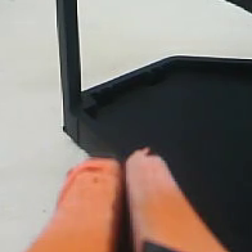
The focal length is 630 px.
Prompt: If I'm looking through this camera, how far away is the spot at pixel (51, 249)?
[1] 26.1 centimeters
[2] 8.6 centimeters
[3] 12.4 centimeters
[4] 18.0 centimeters
Response: 2

Prompt: How much distance separates the camera from the spot at pixel (247, 219)?
[1] 38.8 centimeters
[2] 69.2 centimeters
Response: 1

Prompt: distance from camera to the spot at pixel (214, 95)?
[1] 74.4 centimeters
[2] 49.8 centimeters
Response: 2

Prompt: Next: depth of the spot at pixel (117, 30) minus depth of the spot at pixel (14, 123).
[1] 5.2 centimeters
[2] 8.3 centimeters
[3] 13.3 centimeters
[4] 3.3 centimeters
Response: 3

Prompt: If you measured from the camera, would the spot at pixel (93, 117) or the spot at pixel (39, 49) be closer?
[1] the spot at pixel (39, 49)
[2] the spot at pixel (93, 117)
Response: 2

Prompt: How far apart, point to point, are the spot at pixel (93, 117) and the spot at pixel (247, 219)?
[1] 57.0 centimeters
[2] 13.6 centimeters
[3] 27.8 centimeters
Response: 2

